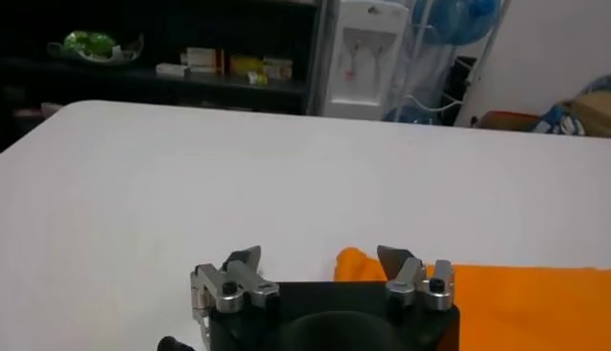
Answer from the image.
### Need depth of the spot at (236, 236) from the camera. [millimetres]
259 millimetres from the camera.

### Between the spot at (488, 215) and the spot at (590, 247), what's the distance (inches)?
Close to 4 inches.

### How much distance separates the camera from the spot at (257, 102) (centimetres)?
It's 169 centimetres away.

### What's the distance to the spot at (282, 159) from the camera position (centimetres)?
About 36 centimetres.

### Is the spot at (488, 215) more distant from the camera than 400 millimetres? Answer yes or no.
no

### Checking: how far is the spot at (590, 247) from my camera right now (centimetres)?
The depth is 30 centimetres.

